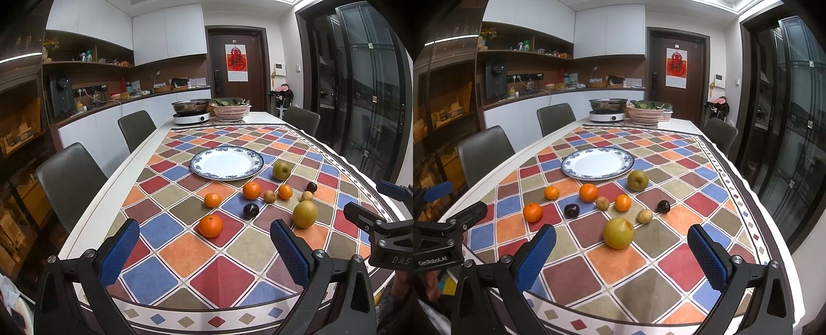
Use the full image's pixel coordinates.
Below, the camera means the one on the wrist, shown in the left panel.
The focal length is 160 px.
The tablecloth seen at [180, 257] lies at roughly 0.225 meters from the camera.
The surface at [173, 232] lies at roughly 0.271 meters from the camera.
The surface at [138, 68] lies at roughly 1.814 meters from the camera.
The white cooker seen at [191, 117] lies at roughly 0.930 meters from the camera.
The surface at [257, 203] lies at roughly 0.316 meters from the camera.
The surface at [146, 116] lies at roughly 1.101 meters from the camera.
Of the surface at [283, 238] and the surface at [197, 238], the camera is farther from the surface at [197, 238].
